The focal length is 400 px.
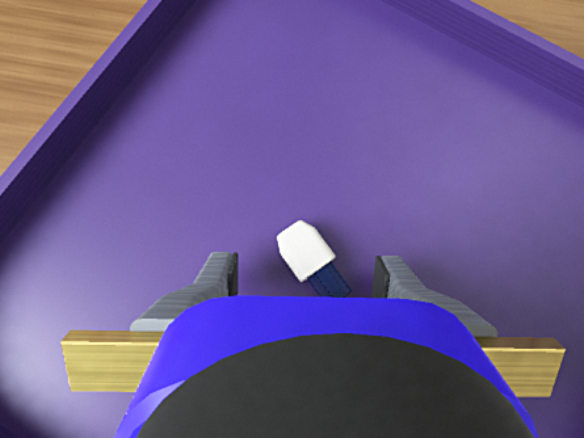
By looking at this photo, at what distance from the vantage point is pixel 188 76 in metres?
0.196

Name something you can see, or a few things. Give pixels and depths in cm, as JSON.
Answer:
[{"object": "plug", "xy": [311, 260], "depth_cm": 16.2}, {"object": "tray", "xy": [327, 146], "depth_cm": 18.9}]

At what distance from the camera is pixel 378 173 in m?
0.186

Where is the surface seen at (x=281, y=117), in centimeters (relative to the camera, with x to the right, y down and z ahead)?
(-0.5, -4.8, 19.2)

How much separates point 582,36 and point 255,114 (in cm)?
17.5

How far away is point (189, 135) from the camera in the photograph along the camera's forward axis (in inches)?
7.43

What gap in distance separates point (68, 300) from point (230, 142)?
9.8 centimetres

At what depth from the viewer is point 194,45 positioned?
0.200 m

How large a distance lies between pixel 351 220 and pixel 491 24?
0.365ft

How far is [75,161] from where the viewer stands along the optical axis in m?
0.185

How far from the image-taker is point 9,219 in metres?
0.172

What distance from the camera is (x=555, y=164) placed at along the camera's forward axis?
18.8 centimetres

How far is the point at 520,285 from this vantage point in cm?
17.5

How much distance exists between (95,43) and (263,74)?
0.283 feet

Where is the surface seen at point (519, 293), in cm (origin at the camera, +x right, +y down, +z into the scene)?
(9.9, 3.2, 17.4)
